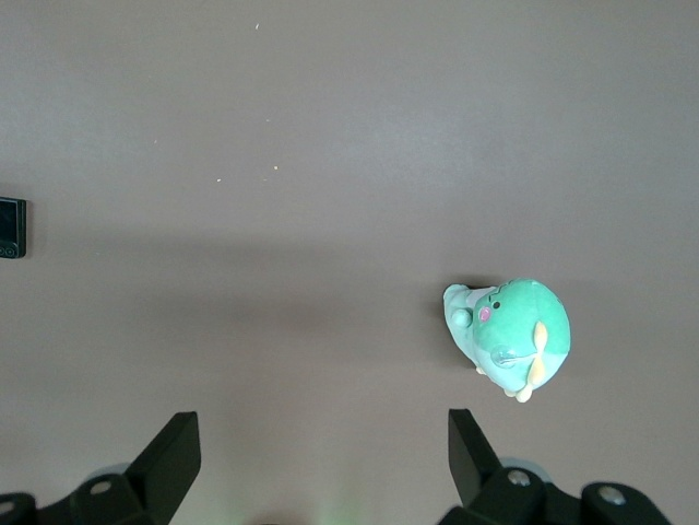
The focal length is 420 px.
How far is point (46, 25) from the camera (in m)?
0.545
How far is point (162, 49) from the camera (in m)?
0.549
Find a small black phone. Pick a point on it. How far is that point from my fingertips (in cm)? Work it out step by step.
Where the fingertips would meet: at (324, 418), depth ≈ 16.4 cm
Small black phone: at (13, 208), depth ≈ 57.1 cm
Ahead = object depth - fingertip depth = 57.1 - 16.4 = 40.7 cm
Right of the fingertips ≈ -45.1 cm
Down from the fingertips ≈ -13.6 cm
Total distance = sqrt(ahead^2 + right^2 + down^2) = sqrt(40.7^2 + (-45.1)^2 + (-13.6)^2) = 62.3 cm
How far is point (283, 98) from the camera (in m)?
0.558
